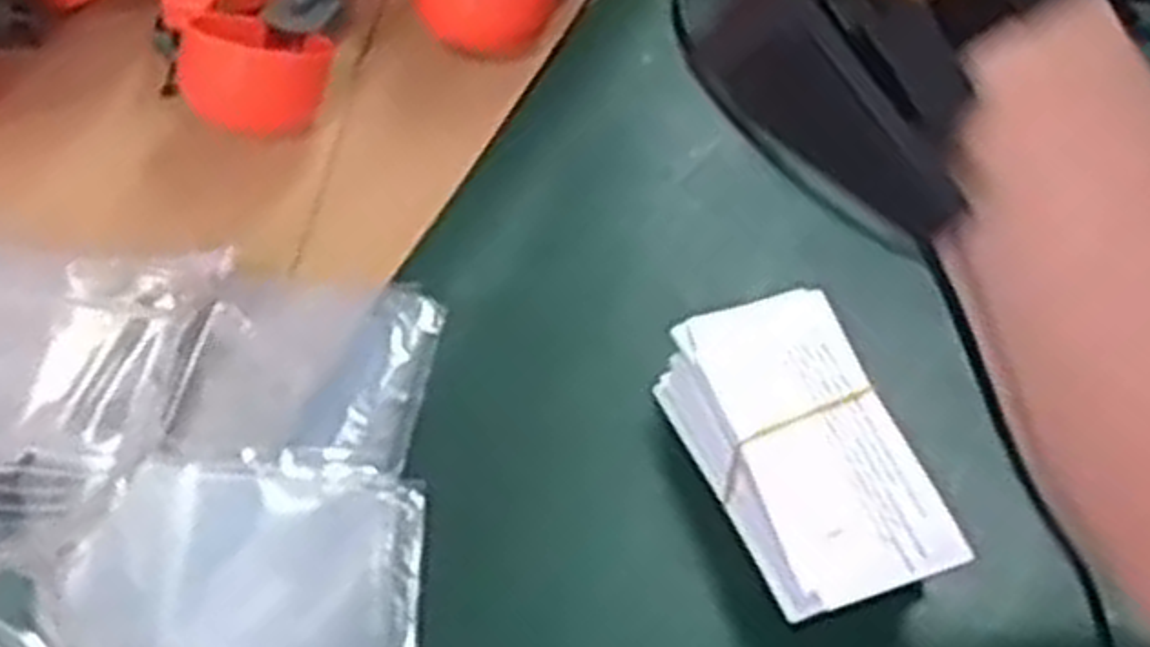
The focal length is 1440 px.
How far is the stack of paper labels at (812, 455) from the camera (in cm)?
48.7
